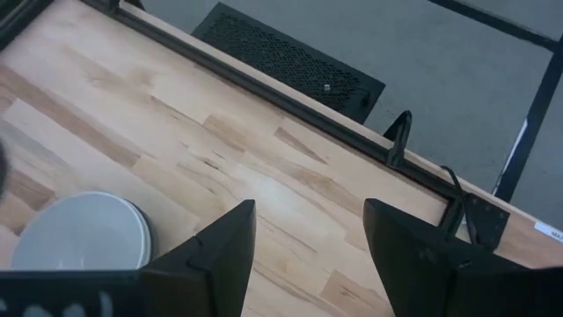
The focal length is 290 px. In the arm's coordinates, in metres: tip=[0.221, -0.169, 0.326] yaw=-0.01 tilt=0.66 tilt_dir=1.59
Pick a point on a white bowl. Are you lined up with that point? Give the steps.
White bowl: pixel (86, 234)
Spot straight below the gripper: (294, 238)
Offset right in the picture ≈ -0.257 m
Offset up in the picture ≈ -0.001 m
Picture right, in the arm's axes = (cos(yaw), sin(yaw)) = (cos(-0.01), sin(-0.01)) = (1.000, -0.010)
Picture up, in the arm's axes = (-sin(yaw), cos(yaw)) = (0.010, 1.000)
Move = offset right × picture right + offset up × picture up = -0.257 × (1.000, -0.010) + (-0.001) × (0.010, 1.000) = (-0.257, 0.002) m
Target = tip + move = (0.221, -0.169) + (-0.257, 0.002) = (-0.036, -0.167) m
Distance to move = √((-0.257)² + 0.002²) = 0.257 m
Lined up (within 0.02 m)? 0.257 ≥ 0.02, so no
